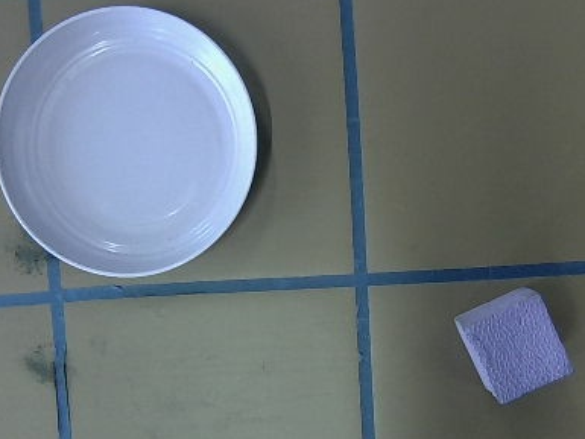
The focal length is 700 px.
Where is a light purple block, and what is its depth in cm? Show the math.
Pixel: (511, 339)
Opposite edges: (494, 301), (534, 389)
Size in the image = √((534 - 494)² + (389 - 301)²) = 97 px
Actual size ≈ 6.5 cm
Depth = focal length × actual size / size in the image = 700 × 6.5 / 97 = 46.9 cm
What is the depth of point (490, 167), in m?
0.529
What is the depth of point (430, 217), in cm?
53.4
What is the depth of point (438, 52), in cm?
52.7
